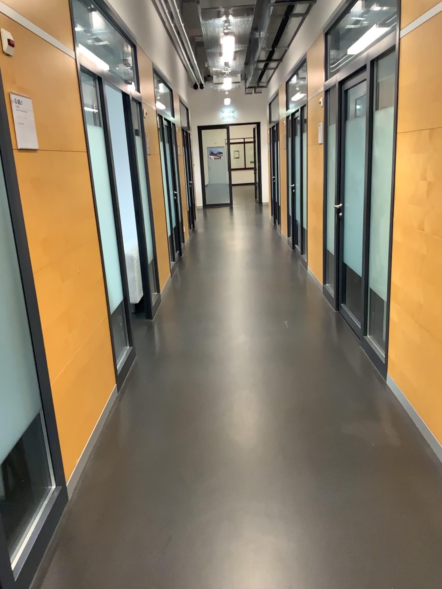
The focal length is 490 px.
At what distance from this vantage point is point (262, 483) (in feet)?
7.60

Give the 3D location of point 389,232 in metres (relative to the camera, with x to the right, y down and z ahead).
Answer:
(1.00, -0.33, 2.89)

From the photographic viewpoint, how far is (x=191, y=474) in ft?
7.94

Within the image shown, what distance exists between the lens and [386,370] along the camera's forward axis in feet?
9.99

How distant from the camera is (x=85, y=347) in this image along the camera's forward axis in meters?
2.67

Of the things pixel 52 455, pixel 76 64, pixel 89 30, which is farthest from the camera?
pixel 89 30

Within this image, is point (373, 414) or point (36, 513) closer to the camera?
point (36, 513)

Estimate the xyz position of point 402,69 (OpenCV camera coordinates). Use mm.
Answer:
(937, -1124, 2502)

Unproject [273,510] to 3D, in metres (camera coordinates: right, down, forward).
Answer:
(0.24, 0.97, 2.13)

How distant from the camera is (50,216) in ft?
7.31

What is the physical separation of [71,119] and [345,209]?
95.1 inches

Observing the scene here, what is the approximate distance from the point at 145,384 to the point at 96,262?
953mm

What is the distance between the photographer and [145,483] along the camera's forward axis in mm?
2367

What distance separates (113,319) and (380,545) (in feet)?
7.68

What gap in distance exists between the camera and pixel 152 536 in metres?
2.03

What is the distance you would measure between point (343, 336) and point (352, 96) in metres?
1.94

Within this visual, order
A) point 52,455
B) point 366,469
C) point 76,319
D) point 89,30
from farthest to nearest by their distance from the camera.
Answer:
point 89,30
point 76,319
point 366,469
point 52,455

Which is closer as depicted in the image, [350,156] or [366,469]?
[366,469]

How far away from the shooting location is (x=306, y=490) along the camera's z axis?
2.25 metres

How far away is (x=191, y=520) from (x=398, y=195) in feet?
6.56

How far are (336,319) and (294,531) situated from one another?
2.66 m

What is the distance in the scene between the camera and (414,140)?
2549mm

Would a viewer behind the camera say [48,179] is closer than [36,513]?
No
